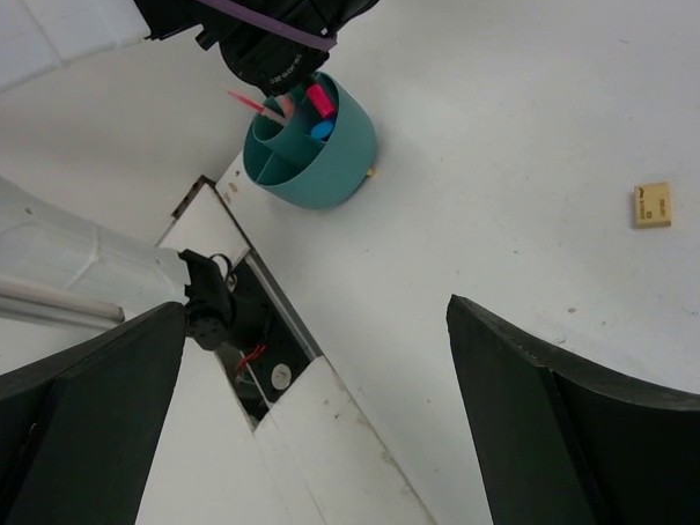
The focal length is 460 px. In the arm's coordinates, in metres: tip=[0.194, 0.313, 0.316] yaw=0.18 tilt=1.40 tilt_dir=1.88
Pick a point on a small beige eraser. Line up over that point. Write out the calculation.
Small beige eraser: pixel (651, 196)
Going straight down, the gripper lands at: (549, 411)
Offset right in the image: about 0.114 m
Offset up in the image: about 0.145 m
Image right, in the arm's axes = (cos(yaw), sin(yaw)) = (cos(0.18), sin(0.18)) = (0.984, 0.179)
Image up, in the arm's axes = (-sin(yaw), cos(yaw)) = (-0.179, 0.984)
Move = offset right * image right + offset up * image up = 0.114 * (0.984, 0.179) + 0.145 * (-0.179, 0.984) = (0.086, 0.163) m
Goal = tip + move = (0.194, 0.313) + (0.086, 0.163) = (0.280, 0.476) m
Length of the move = sqrt(0.086^2 + 0.163^2) = 0.184 m
Lined up to begin with (within 0.02 m)? 0.184 >= 0.02, so no
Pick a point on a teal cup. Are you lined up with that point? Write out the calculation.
Teal cup: pixel (312, 172)
Going straight down, the gripper lands at: (549, 411)
Offset right in the image: about -0.160 m
Offset up in the image: about 0.246 m
Image right, in the arm's axes = (cos(yaw), sin(yaw)) = (cos(0.18), sin(0.18)) = (0.984, 0.179)
Image up, in the arm's axes = (-sin(yaw), cos(yaw)) = (-0.179, 0.984)
Move = offset right * image right + offset up * image up = -0.160 * (0.984, 0.179) + 0.246 * (-0.179, 0.984) = (-0.201, 0.213) m
Goal = tip + move = (0.194, 0.313) + (-0.201, 0.213) = (-0.007, 0.526) m
Length of the move = sqrt((-0.201)^2 + 0.213^2) = 0.293 m
Lined up (within 0.02 m)? 0.293 >= 0.02, so no
